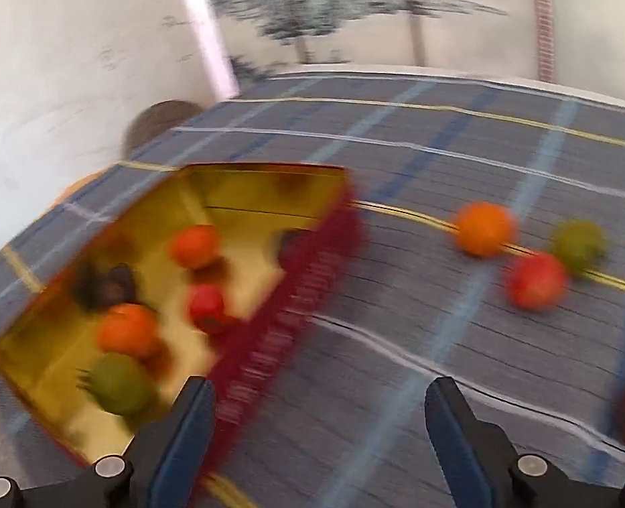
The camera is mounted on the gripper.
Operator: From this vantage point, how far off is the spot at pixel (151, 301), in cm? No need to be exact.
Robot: Looks like 30 cm.
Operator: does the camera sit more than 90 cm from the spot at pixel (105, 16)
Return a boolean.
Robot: true
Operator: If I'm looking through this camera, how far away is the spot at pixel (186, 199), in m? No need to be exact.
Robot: I'd estimate 0.37 m.
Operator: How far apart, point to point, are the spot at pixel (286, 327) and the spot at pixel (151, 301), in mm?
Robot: Best guess: 134 mm.
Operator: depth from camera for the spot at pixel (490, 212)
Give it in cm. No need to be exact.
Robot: About 24 cm from the camera.
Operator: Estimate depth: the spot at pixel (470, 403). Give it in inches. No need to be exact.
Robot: 7 in, roughly.
